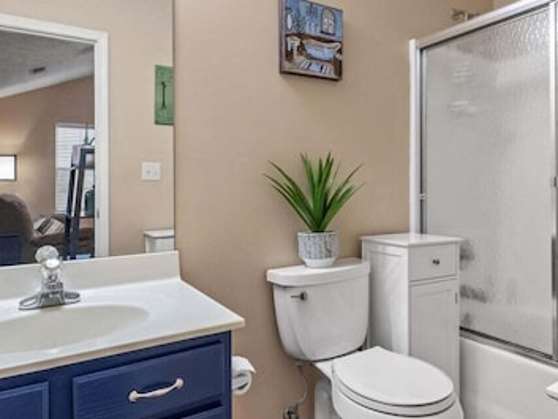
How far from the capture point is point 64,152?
1.48 metres

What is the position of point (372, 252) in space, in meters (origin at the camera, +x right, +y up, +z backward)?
(0.42, -0.19, -2.01)

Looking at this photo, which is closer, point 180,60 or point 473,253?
point 180,60

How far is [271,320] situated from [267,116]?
831 mm

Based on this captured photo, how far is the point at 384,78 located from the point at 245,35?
0.77 meters

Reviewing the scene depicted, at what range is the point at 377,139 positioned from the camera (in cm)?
214

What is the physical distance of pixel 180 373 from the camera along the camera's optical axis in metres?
1.08

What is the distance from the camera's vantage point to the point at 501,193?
195cm

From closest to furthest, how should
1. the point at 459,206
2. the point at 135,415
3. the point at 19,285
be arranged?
the point at 135,415
the point at 19,285
the point at 459,206

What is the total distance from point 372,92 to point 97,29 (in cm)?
122

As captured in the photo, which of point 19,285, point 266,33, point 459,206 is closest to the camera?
point 19,285

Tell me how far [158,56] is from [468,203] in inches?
59.3

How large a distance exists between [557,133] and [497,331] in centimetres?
90

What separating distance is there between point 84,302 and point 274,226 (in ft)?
2.52

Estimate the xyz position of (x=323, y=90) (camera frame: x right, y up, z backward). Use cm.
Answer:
(20, 53, -196)

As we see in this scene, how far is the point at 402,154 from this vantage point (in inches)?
87.6

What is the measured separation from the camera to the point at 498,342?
6.49ft

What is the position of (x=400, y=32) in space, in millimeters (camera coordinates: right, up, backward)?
(616, 893, -2180)

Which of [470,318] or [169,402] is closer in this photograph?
[169,402]

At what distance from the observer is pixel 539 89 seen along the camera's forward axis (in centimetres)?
179

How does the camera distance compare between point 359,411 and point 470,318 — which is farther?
point 470,318

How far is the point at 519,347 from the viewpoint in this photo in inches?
74.7

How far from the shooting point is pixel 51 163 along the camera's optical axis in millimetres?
1465
